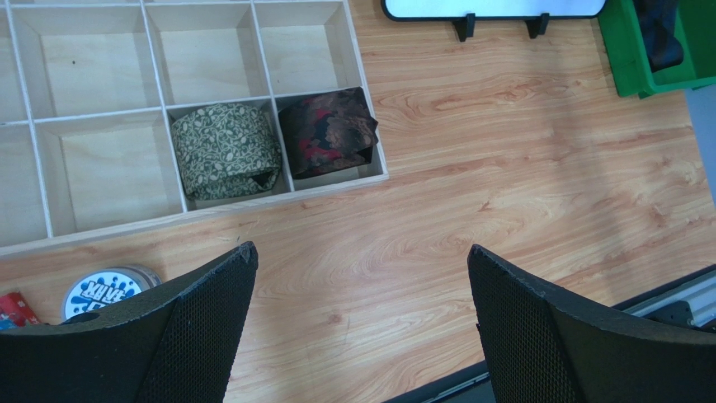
closer one (the spot at pixel <248, 72>, the spot at pixel <620, 111>) = the spot at pixel <248, 72>
distance from camera to the spot at pixel <295, 113> = 363 millimeters
the spot at pixel <198, 271> vs the spot at pixel <601, 314> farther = the spot at pixel <198, 271>
the spot at pixel <254, 104> depth (from camera) = 401 millimeters
